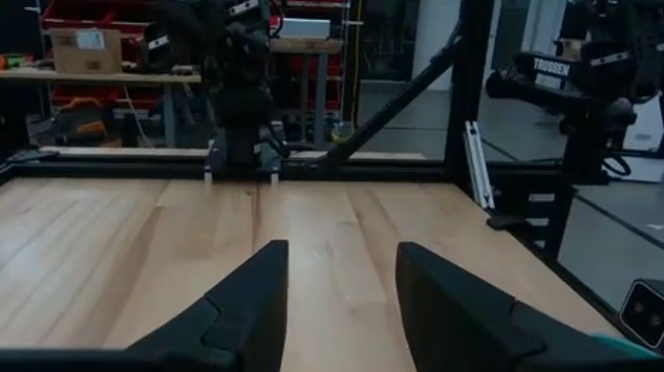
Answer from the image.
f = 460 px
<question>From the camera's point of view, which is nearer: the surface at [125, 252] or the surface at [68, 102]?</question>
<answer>surface at [125, 252]</answer>
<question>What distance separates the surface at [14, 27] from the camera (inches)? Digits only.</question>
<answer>141.1</answer>
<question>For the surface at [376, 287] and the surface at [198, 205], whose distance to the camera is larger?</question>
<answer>surface at [198, 205]</answer>
